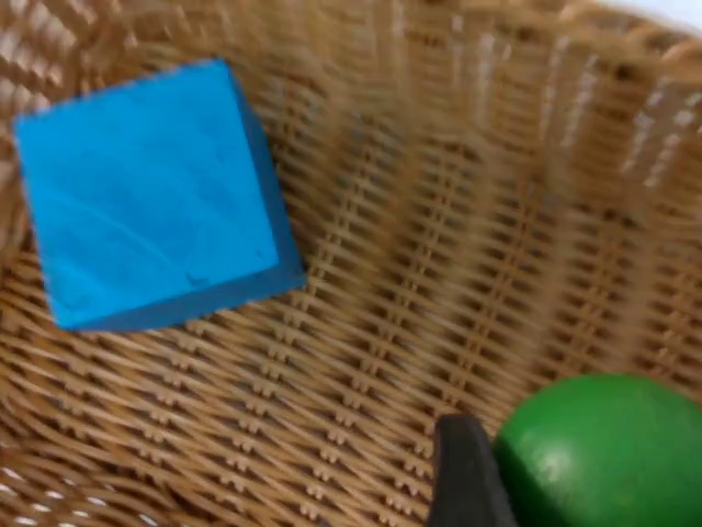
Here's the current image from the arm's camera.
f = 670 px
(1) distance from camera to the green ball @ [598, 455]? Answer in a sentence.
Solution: From where the picture was taken, the green ball @ [598, 455] is about 9.7 centimetres away.
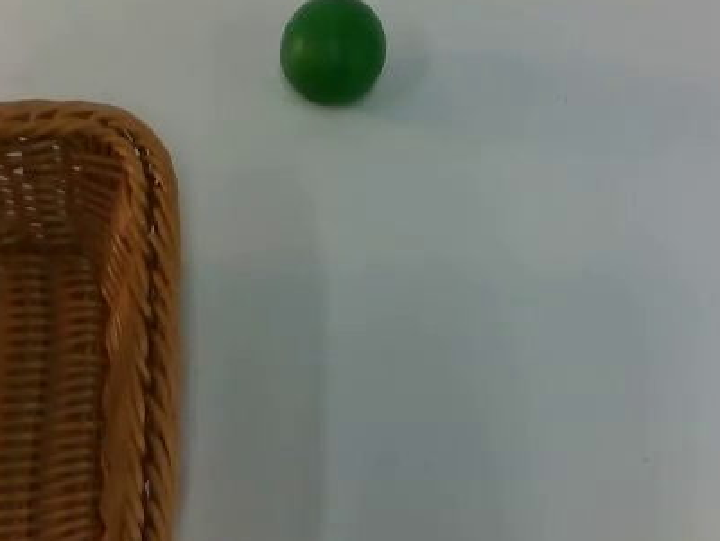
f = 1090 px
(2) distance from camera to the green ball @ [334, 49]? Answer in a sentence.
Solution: From where the picture was taken, the green ball @ [334, 49] is about 43.7 centimetres away.
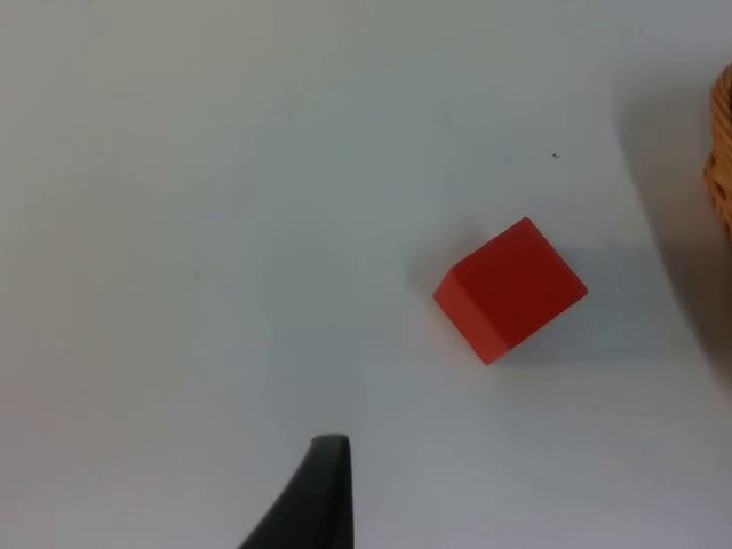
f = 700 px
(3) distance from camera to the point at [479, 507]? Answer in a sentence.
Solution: From where the picture was taken, the point at [479, 507] is about 34.8 centimetres away.
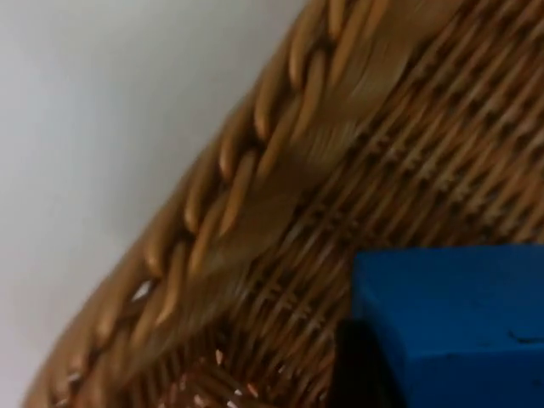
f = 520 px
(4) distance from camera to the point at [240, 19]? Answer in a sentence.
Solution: From where the picture was taken, the point at [240, 19] is about 15.8 centimetres away.
